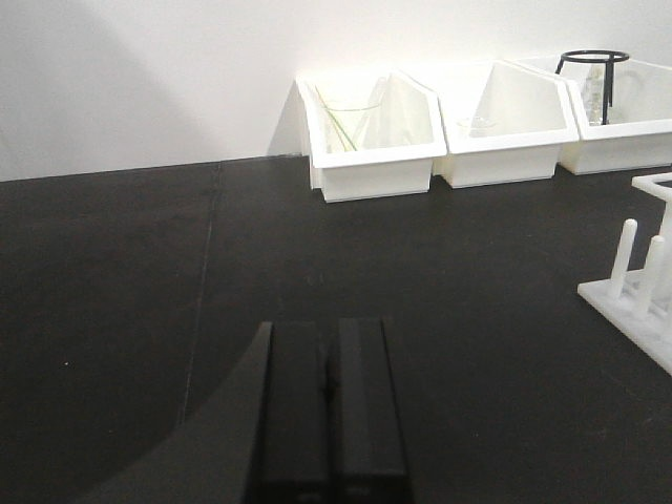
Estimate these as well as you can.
From the camera's viewpoint, the closer of point (x=422, y=188) and point (x=55, y=174) is point (x=422, y=188).
Of point (x=243, y=309) and point (x=231, y=131), the one farther from the camera is point (x=231, y=131).
The estimated depth of point (x=476, y=385) from the camera is 34.7 centimetres.
Comparing point (x=424, y=374) and point (x=571, y=39), the more distant object is point (x=571, y=39).
Point (x=424, y=374) lies at a distance from point (x=55, y=174) of about 65.6 centimetres.
